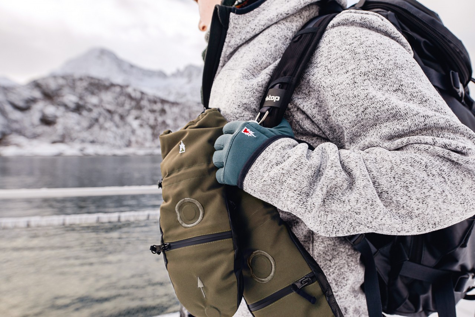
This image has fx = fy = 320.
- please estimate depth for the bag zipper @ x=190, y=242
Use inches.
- approximately 19.2 inches
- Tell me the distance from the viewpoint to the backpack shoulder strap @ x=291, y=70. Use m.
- approximately 0.516 meters
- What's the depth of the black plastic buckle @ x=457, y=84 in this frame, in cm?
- approximately 51.9 centimeters
